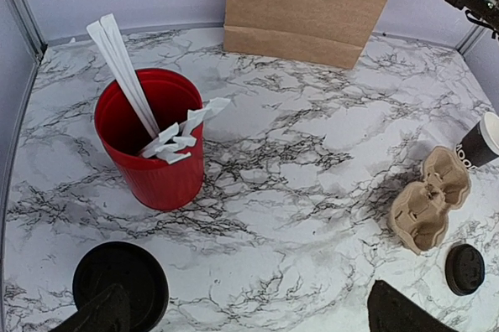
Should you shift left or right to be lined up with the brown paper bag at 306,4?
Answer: right
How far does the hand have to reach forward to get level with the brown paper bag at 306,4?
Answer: 0.408m
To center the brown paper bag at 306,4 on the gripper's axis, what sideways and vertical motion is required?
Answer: 0.095m right and 0.138m up
